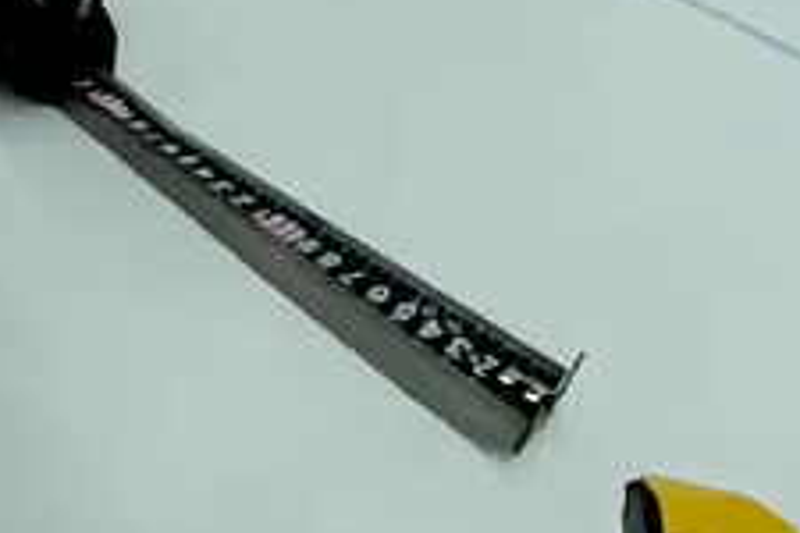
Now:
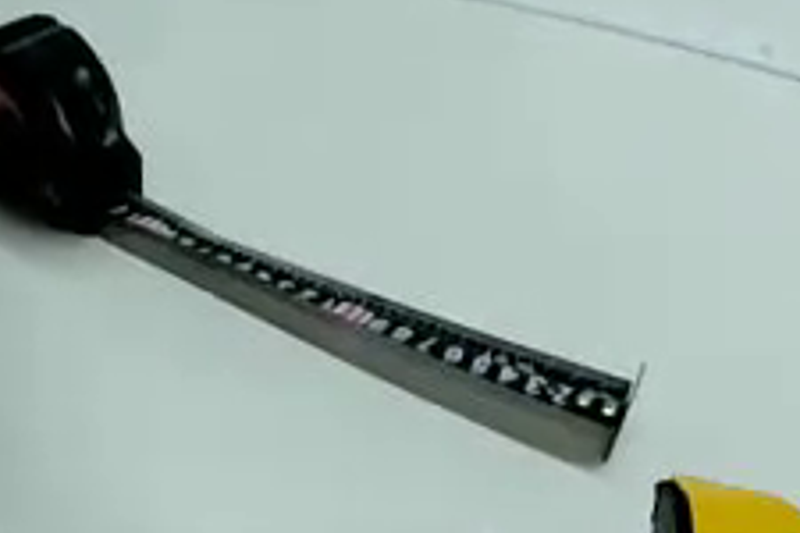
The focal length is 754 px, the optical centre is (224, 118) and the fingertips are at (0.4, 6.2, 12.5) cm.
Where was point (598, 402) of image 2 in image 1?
[522, 384]
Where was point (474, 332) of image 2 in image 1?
[408, 274]
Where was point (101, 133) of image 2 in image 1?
[75, 2]
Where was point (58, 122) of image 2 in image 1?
out of view
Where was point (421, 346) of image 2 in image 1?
[345, 278]
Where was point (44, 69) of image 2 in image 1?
out of view
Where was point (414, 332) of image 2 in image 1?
[342, 261]
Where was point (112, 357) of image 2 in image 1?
[45, 234]
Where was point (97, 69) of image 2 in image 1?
out of view
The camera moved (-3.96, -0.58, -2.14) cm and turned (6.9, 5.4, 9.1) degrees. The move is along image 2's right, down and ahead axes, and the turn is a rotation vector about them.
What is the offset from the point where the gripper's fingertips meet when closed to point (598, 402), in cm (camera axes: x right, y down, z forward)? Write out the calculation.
Same point in image 1: (522, 384)
Lens distortion: too large to triangulate
Depth ≈ 19.7 cm
Right of the camera ≈ 11.3 cm
Down from the camera ≈ 8.6 cm
Offset = (right, down, depth) − fingertips = (11.3, 8.6, 19.7) − (0.4, 6.2, 12.5) = (10.9, 2.4, 7.2) cm
Is that point where the fingertips would close? no
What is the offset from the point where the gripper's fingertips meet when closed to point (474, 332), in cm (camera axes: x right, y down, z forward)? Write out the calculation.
Same point in image 1: (408, 274)
Lens distortion: too large to triangulate
Depth ≈ 23.3 cm
Right of the camera ≈ 8.3 cm
Down from the camera ≈ 7.1 cm
Offset = (right, down, depth) − fingertips = (8.3, 7.1, 23.3) − (0.4, 6.2, 12.5) = (7.9, 0.9, 10.8) cm
Is that point where the fingertips would close? no
